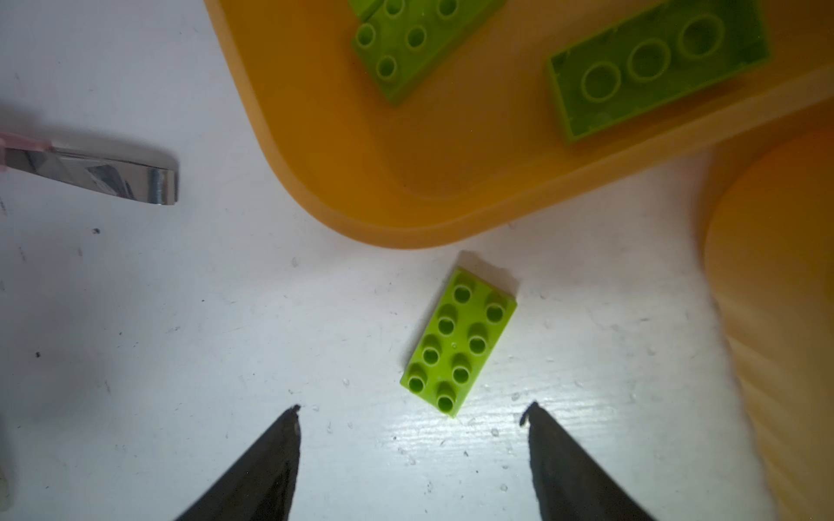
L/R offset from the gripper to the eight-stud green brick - right 2.2 centimetres
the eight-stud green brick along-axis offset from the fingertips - 4.6 centimetres
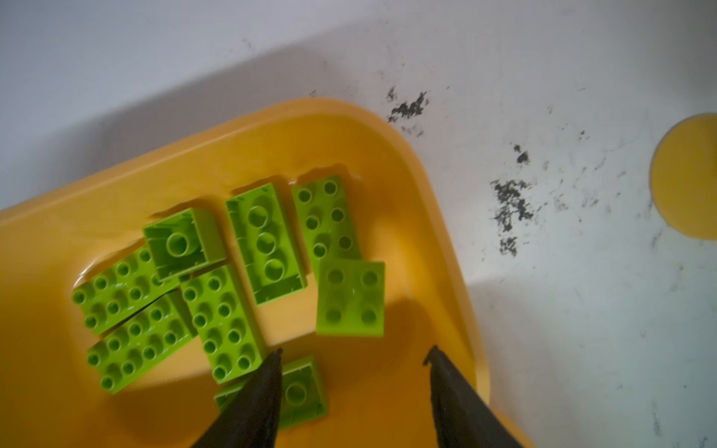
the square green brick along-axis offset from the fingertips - 3.1 centimetres
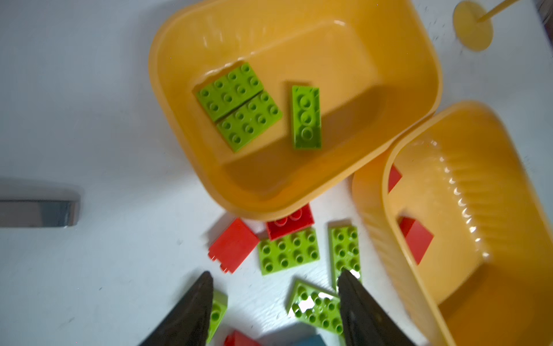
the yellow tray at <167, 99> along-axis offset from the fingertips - 8.3 centimetres
